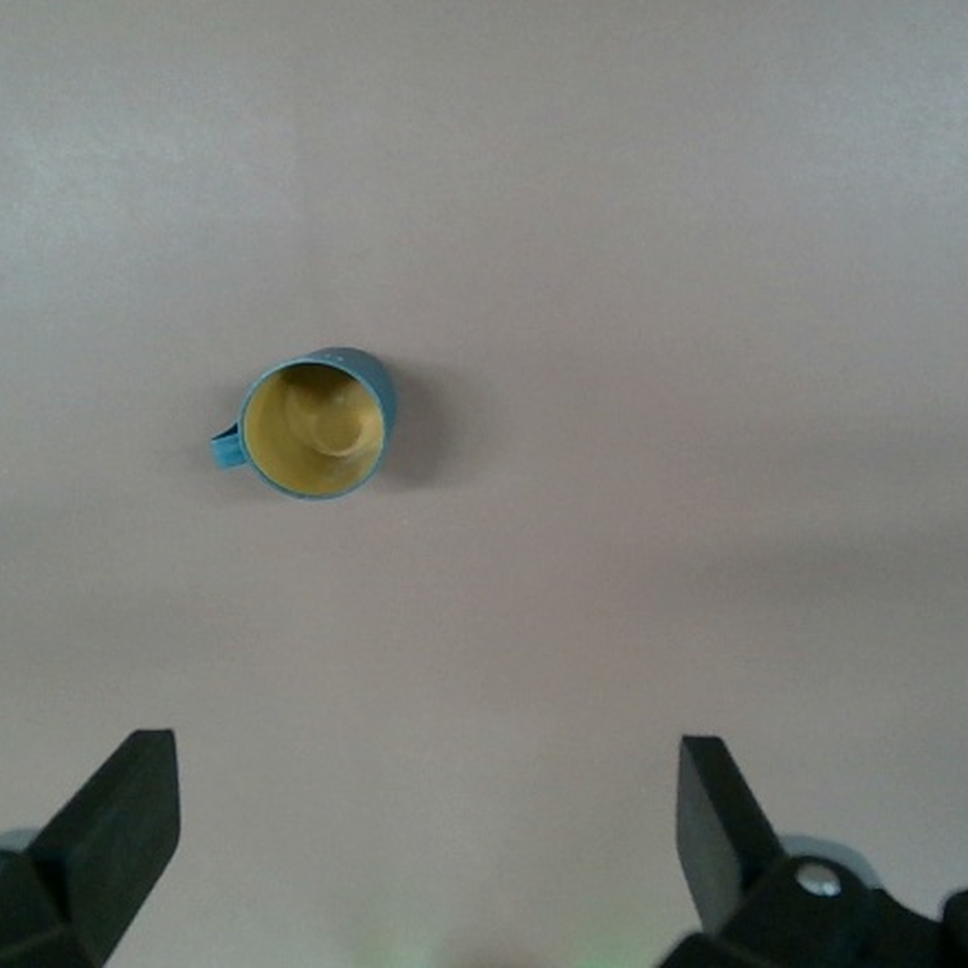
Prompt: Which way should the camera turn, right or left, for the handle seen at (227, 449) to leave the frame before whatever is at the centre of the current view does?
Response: right

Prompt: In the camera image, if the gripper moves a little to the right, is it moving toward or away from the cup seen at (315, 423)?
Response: away from

